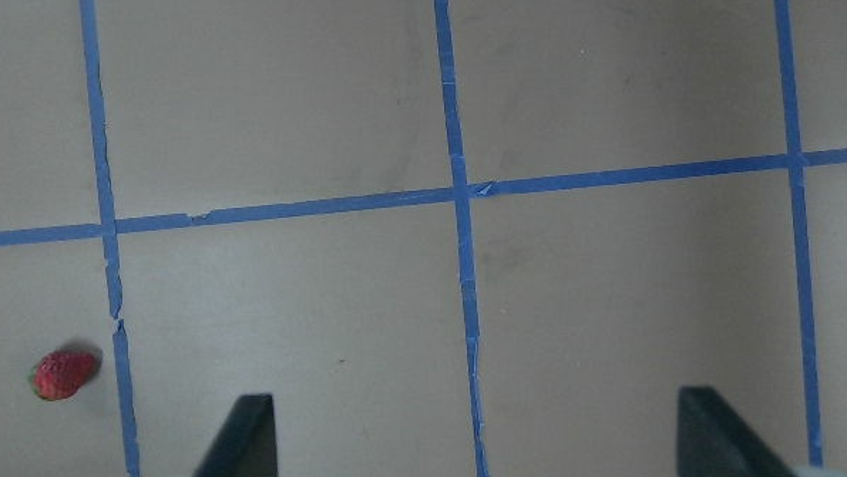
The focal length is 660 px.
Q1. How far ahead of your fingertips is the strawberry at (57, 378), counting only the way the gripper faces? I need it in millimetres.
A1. 254

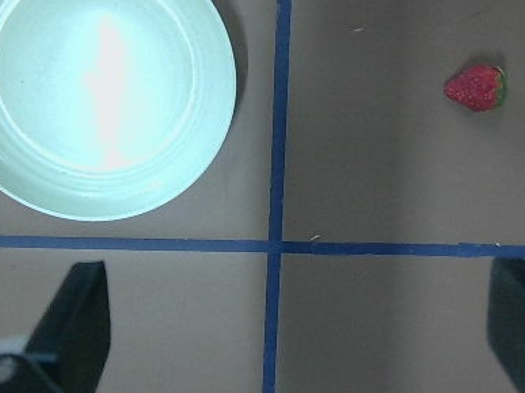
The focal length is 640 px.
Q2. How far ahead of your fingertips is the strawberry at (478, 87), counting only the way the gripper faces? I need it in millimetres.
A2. 264

